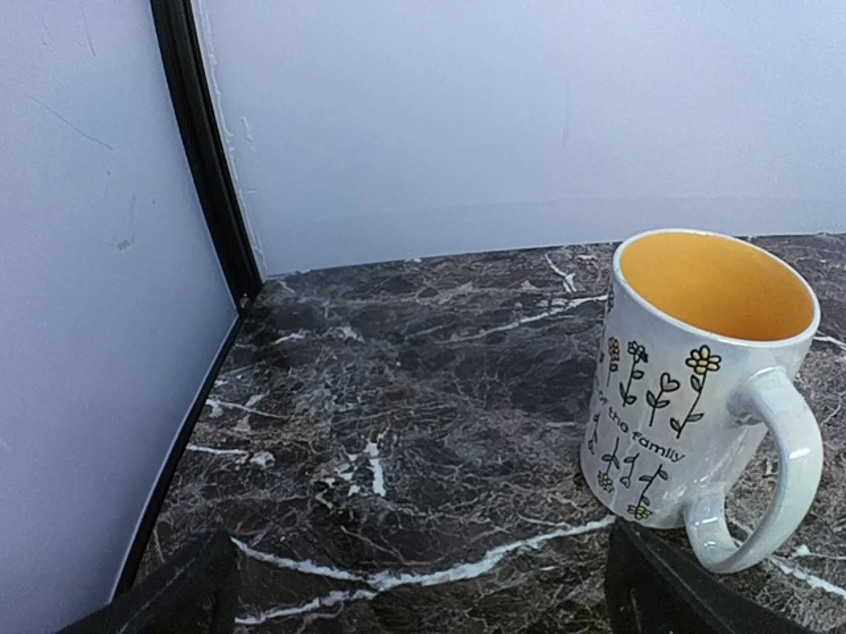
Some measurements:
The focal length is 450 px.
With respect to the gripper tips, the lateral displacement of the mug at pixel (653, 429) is 89 mm right.
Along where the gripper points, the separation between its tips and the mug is 60 mm.
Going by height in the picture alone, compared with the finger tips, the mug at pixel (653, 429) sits higher.
